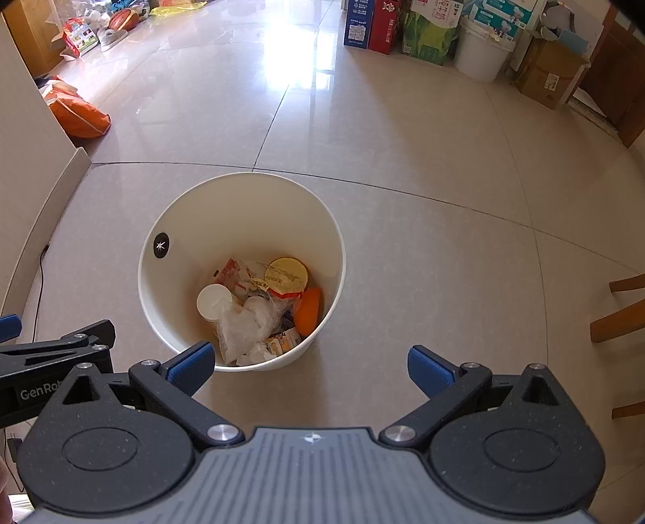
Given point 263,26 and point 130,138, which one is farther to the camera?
point 263,26

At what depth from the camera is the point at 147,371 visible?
79 mm

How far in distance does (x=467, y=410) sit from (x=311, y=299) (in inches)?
14.91

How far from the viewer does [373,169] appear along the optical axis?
64.8 centimetres

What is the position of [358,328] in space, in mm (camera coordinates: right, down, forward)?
(58, 86, 521)

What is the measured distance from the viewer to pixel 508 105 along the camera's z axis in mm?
808

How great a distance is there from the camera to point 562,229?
61.9 cm

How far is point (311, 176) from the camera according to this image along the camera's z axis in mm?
636

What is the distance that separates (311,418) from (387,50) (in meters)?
1.241

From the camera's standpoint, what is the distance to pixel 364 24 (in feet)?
2.704

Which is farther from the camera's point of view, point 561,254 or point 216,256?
point 561,254

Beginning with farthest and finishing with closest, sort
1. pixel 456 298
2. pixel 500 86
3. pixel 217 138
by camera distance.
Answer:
pixel 500 86 → pixel 217 138 → pixel 456 298

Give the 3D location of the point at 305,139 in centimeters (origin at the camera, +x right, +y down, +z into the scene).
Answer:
(-4.9, -34.4, 67.8)

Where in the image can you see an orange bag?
[81,115]

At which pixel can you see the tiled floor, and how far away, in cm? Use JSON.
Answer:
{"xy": [403, 181], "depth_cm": 63.8}

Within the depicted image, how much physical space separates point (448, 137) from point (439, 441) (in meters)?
0.841

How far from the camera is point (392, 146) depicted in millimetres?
679

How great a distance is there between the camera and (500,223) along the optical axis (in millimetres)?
611

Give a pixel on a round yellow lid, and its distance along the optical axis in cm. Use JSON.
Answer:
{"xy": [287, 275], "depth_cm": 45.9}

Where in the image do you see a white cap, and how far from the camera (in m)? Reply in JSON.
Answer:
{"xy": [213, 301], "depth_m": 0.410}

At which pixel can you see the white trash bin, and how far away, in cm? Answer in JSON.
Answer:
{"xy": [241, 225], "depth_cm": 43.7}

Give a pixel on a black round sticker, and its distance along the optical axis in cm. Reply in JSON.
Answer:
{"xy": [162, 245], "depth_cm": 33.7}

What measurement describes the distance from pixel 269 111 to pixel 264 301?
1.867 ft
